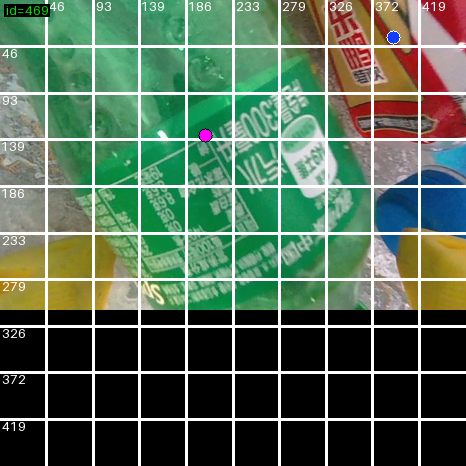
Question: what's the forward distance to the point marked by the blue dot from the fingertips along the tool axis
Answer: 0.019 m.

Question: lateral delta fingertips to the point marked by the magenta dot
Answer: Left by 0.008 m.

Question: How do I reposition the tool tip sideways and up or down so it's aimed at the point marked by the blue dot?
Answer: Right by 0.037 m / up by 0.057 m.

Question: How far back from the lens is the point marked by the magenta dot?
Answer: 0.051 m.

